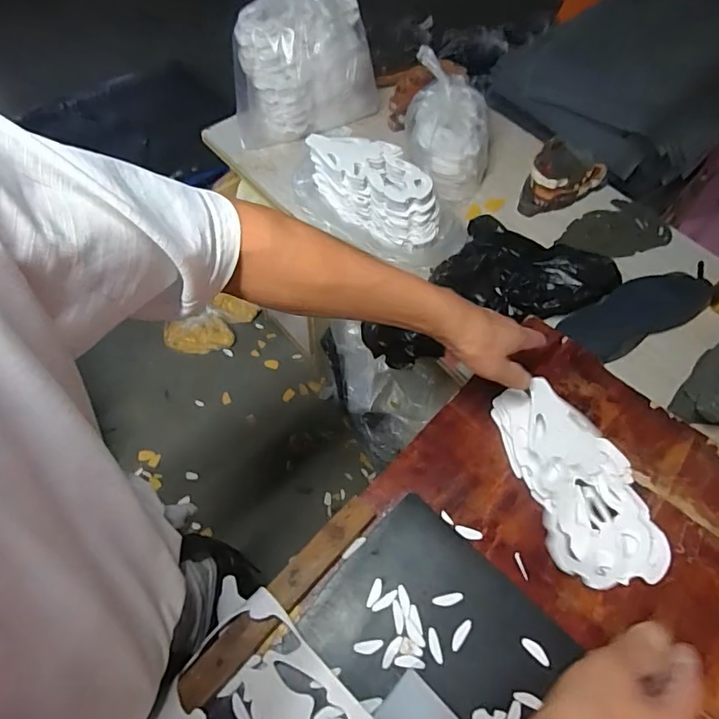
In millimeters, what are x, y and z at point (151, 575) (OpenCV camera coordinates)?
(-173, 180, 421)

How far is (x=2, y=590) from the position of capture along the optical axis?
0.248 meters

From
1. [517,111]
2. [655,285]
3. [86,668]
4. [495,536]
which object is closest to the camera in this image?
[86,668]

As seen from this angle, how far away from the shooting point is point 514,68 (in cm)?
168.4

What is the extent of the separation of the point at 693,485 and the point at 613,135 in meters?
1.161

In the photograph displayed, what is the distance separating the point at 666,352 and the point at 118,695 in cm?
89.2

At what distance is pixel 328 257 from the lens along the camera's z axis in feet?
1.448

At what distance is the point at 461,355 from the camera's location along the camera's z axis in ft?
1.662

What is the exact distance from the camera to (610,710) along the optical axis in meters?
0.326

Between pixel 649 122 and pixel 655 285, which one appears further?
pixel 649 122

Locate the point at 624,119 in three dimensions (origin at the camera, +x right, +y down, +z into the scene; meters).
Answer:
(0.733, -0.664, 1.391)

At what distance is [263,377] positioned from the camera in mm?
1664

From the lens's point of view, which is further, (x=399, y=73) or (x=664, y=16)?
(x=664, y=16)

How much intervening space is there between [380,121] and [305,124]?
0.575 feet

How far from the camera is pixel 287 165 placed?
3.702 ft

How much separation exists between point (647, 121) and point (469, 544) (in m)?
1.348

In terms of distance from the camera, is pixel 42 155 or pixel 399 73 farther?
pixel 399 73

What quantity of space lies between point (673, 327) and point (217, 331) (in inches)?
51.03

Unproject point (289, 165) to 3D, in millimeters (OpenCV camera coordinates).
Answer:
(-158, -436, 1127)

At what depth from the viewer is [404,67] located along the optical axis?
116.4 cm

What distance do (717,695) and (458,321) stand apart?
45.4 centimetres

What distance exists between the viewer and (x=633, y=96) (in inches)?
55.80

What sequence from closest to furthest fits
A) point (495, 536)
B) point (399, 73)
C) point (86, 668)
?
point (86, 668) → point (495, 536) → point (399, 73)
